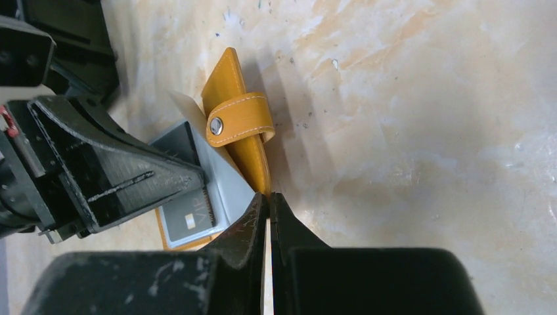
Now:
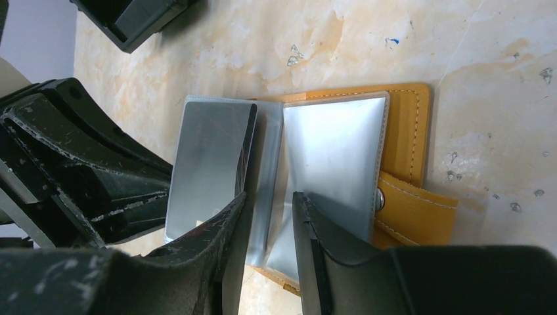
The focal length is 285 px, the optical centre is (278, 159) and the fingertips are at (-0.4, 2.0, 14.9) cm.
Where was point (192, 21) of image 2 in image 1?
[112, 105]
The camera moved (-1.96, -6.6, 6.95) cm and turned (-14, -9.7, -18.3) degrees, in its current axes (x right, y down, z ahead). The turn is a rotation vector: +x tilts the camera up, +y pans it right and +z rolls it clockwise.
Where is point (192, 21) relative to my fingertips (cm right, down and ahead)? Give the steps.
Match in image 1: (112, 105)
Lens distortion: small
Corrected for the turn = (112, 105) rotated by (14, 9.7, 18.3) degrees = (194, -9)
Disparity in y = -9 - 21 = -30 px
Pixels from centre = -9 - 159 = -168 px
Depth = (focal length · move down - pixels from centre · move ahead) / disparity = (285 · (-6.6) - (-168) · 6.95) / (-30) = (-1881 - (-1167.6)) / (-30) = -713.4 / (-30) = 23.8 cm
Right of the camera = (x - centre x) · depth / focal length = (192 - 278) · 23.8 / 285 = -7.2 cm
Down from the camera = (y - centre y) · depth / focal length = (21 - 159) · 23.8 / 285 = -11.5 cm
From the fingertips = (right, down, depth) - fingertips = (-7.2, -11.5, 23.8) - (-0.4, 2.0, 14.9) = (-6.8, -13.5, 8.9) cm
Between the fingers? no
